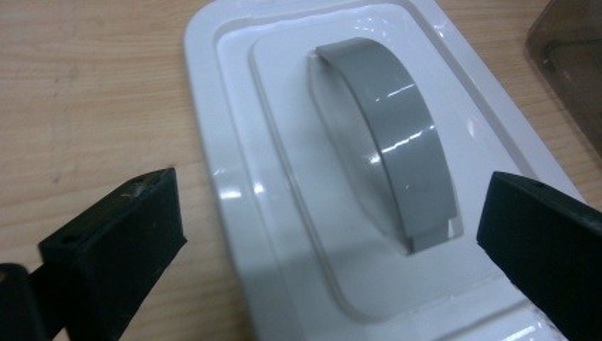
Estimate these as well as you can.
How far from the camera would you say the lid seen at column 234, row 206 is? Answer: I'd estimate 15.0 centimeters.
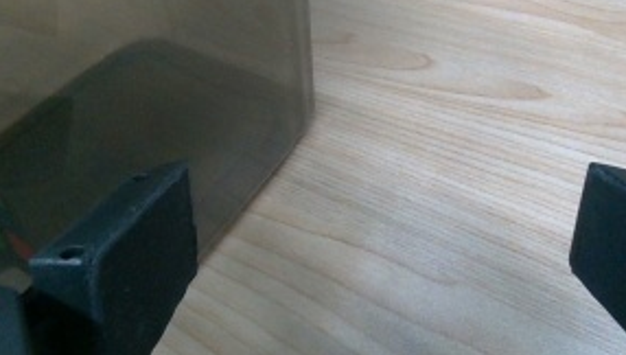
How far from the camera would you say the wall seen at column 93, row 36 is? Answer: I'd estimate 8.5 centimeters.
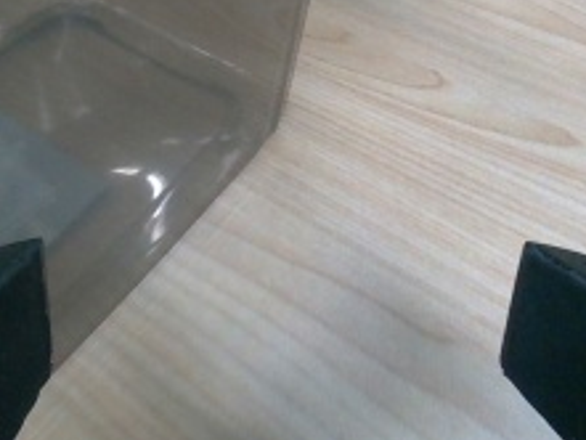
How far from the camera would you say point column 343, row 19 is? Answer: I'd estimate 24.8 centimeters.
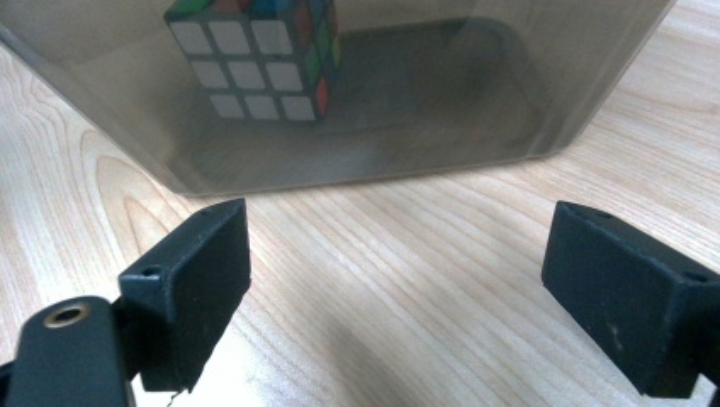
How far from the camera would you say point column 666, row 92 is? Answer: I'd estimate 17.8 centimeters.
